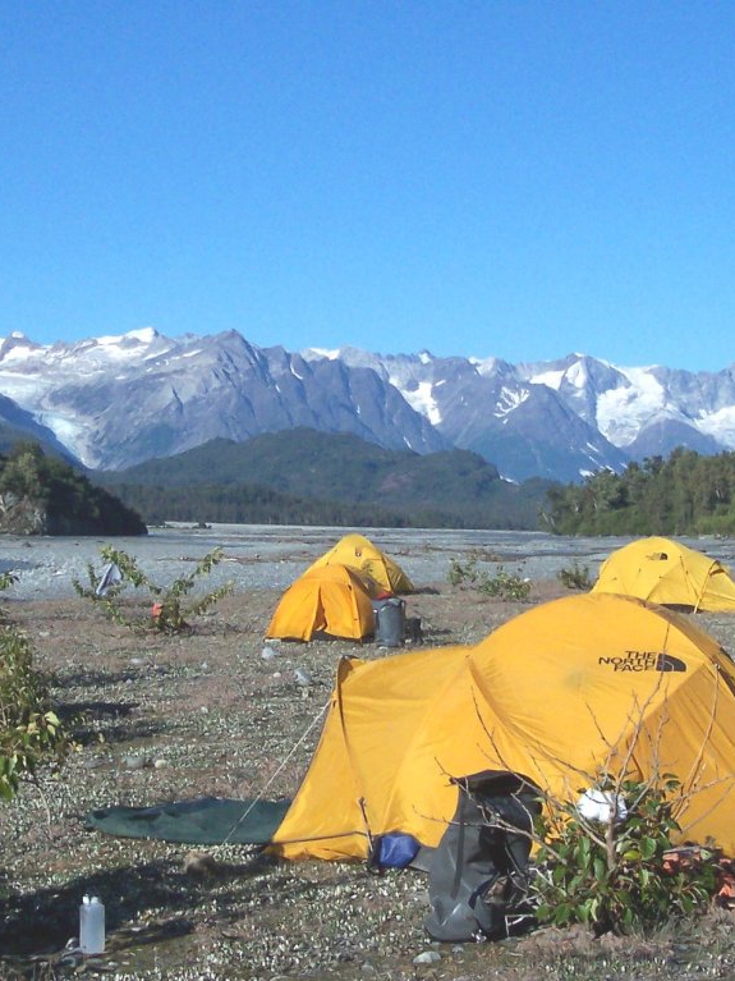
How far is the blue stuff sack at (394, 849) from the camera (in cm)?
899.2
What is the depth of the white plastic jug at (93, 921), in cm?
740.6
